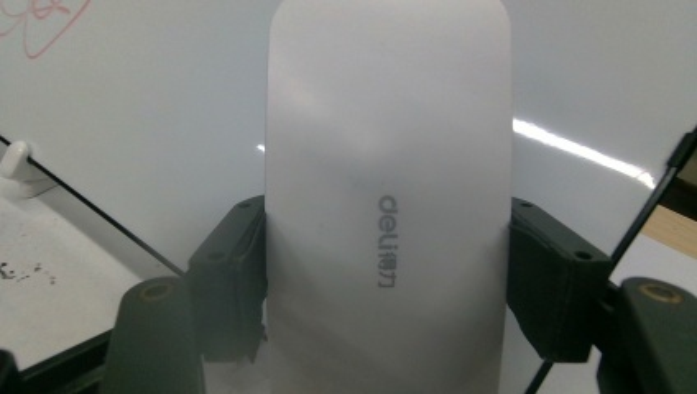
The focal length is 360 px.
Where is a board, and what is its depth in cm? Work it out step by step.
Pixel: (388, 128)
Endpoints: (267, 196), (510, 196)
Apparent size = 510 - 267 = 243 px
True size ~ 5.8 cm
Distance from the camera = focal length * true size / apparent size = 360 * 5.8 / 243 = 8.6 cm
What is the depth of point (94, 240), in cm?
20.3
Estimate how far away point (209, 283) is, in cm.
6.7
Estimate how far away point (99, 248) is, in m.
0.200
